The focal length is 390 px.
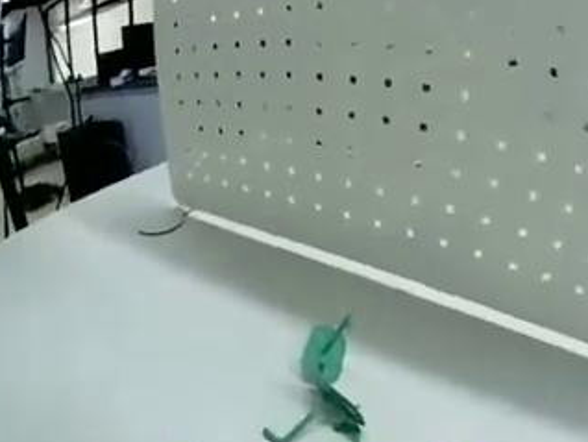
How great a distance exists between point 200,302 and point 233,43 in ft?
0.685

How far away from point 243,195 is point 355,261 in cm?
12.1

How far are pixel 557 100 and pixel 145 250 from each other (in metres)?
0.356

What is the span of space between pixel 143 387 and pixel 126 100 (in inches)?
94.05

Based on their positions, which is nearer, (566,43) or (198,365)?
(566,43)

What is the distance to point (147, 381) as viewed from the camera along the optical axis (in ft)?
0.702

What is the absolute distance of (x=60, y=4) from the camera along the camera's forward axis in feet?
15.047

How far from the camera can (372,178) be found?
0.898ft

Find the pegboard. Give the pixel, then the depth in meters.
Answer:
(529, 78), 0.184 meters

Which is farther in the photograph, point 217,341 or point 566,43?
point 217,341

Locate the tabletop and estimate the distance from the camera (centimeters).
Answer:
[49, 374], 21.5 centimeters

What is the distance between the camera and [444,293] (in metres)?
0.273

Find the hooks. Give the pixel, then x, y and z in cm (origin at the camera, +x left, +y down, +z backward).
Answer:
[331,407], at (-2.0, 10.1, -19.5)

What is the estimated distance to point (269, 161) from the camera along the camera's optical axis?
1.064 ft

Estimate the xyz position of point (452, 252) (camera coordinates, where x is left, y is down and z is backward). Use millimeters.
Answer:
(-110, 20, -257)

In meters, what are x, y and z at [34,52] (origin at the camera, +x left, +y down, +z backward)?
(3.566, -2.464, -4.172)

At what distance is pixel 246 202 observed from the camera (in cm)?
36.0

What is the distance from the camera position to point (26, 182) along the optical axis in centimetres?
305.1

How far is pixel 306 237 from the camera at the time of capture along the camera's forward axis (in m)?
0.333

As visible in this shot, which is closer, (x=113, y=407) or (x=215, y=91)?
(x=113, y=407)
